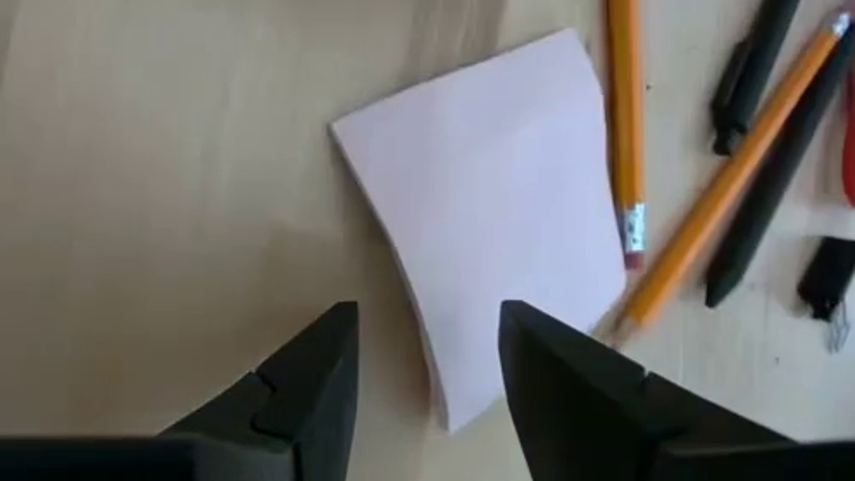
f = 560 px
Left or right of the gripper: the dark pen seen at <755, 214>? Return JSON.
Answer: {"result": "right"}
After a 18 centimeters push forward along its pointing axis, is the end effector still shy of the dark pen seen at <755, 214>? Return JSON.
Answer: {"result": false}
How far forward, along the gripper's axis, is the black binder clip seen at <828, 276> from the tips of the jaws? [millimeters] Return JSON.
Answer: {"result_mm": 126}
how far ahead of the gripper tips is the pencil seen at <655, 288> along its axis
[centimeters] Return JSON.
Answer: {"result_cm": 6.4}
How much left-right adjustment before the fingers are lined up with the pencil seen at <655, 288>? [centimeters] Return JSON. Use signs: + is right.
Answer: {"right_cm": 8.0}
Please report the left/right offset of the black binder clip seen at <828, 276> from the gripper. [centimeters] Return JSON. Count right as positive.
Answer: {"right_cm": 19.1}
